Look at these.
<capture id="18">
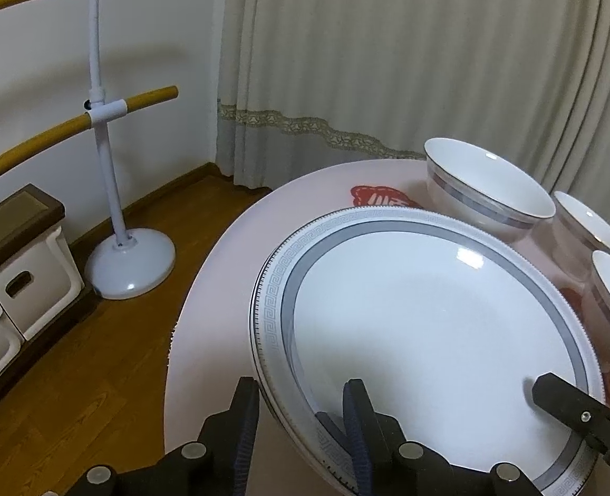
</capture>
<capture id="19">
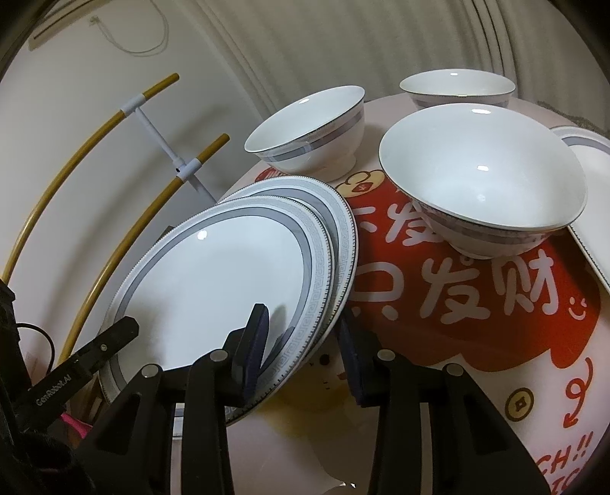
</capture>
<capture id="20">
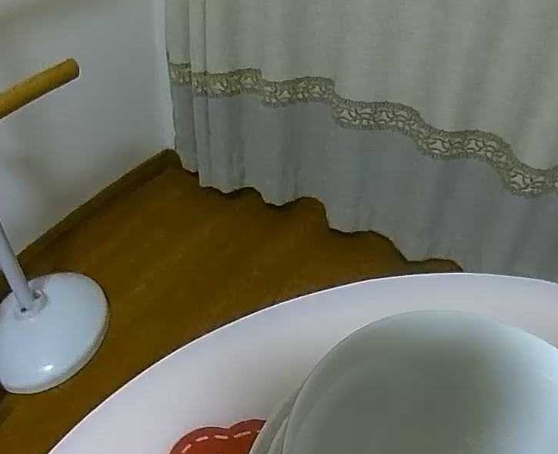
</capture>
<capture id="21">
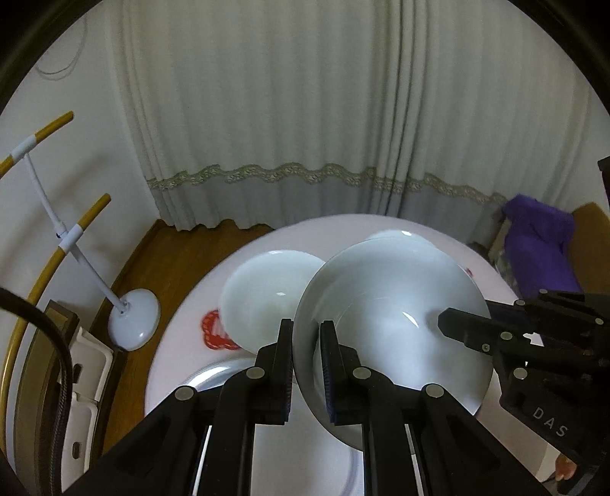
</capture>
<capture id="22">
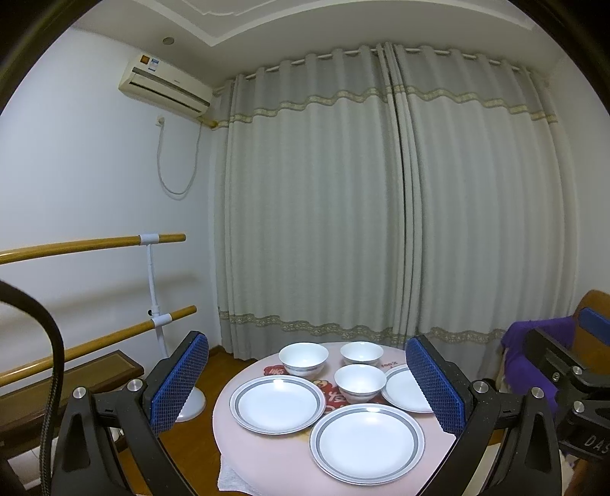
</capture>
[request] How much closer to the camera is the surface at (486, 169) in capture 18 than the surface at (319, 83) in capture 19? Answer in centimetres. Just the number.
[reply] 73.1
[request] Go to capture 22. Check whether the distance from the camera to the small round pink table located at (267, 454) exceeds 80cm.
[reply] no
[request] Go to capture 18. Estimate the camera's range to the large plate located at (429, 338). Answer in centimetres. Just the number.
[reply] 16.8
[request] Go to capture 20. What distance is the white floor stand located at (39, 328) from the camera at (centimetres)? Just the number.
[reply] 114.0
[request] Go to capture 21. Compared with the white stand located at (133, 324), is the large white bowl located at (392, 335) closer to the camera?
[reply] yes
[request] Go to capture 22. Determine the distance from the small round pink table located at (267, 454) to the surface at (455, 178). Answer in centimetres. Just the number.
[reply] 147.3
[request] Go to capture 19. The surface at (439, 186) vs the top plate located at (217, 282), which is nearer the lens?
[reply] surface at (439, 186)
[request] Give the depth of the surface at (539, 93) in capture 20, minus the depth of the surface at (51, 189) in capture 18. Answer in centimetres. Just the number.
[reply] -15.7
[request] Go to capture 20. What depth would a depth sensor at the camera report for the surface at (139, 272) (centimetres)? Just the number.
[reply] 135.5
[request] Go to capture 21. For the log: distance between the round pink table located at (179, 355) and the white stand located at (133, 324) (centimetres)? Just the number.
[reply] 108.8
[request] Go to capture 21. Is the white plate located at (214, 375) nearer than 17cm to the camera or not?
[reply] no
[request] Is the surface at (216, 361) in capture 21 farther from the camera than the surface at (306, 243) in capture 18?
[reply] yes
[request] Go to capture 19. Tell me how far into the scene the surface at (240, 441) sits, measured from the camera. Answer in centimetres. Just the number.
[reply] 10.3
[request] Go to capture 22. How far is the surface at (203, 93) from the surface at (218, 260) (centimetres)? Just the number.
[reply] 149.1
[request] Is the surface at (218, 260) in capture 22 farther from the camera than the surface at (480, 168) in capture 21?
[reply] yes
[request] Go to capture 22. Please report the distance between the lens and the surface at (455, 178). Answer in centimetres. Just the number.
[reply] 112.5
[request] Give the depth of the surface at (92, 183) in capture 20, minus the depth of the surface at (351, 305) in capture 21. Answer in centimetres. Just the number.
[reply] 137.0
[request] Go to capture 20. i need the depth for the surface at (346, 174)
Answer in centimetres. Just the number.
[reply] 133.4
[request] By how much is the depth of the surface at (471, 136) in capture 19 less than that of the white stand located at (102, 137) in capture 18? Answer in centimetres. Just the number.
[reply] 83.8
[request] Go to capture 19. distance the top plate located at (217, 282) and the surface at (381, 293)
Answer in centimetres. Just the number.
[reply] 11.6
